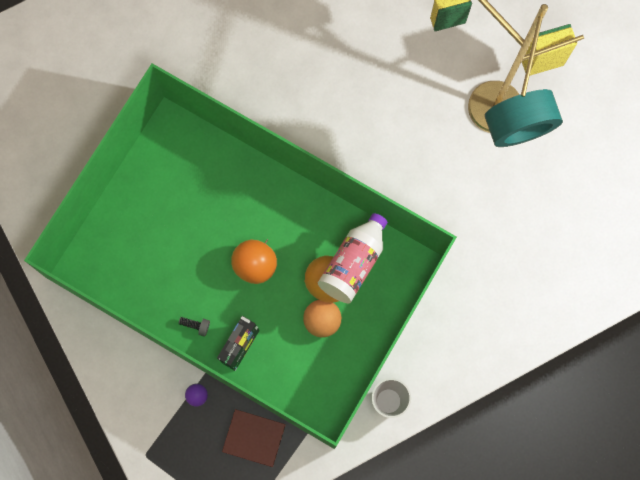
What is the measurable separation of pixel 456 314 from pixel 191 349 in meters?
0.476

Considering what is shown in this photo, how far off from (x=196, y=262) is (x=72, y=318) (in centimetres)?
24.1

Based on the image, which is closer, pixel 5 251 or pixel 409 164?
pixel 409 164

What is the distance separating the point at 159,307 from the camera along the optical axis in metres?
2.162

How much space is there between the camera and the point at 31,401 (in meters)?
2.601

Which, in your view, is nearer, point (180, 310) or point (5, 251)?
point (180, 310)

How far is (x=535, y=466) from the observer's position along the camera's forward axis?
9.854 ft

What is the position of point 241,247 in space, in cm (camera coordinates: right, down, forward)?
(-13.7, 1.3, 211.6)

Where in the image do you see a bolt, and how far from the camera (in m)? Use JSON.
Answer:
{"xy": [196, 325], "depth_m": 2.135}

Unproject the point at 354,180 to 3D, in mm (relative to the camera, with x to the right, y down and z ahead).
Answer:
(58, -100, 2039)

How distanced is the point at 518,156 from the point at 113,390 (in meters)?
0.845

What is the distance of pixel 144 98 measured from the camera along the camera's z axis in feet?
6.993

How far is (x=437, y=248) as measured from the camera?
2.153m

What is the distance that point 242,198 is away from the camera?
220.3cm

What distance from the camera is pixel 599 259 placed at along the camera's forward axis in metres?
2.189

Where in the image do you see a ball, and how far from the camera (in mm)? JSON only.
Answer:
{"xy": [196, 395], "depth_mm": 2095}

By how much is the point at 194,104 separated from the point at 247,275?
12.75 inches

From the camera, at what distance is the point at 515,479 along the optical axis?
117.98 inches

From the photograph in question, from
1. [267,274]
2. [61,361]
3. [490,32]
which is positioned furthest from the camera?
[61,361]
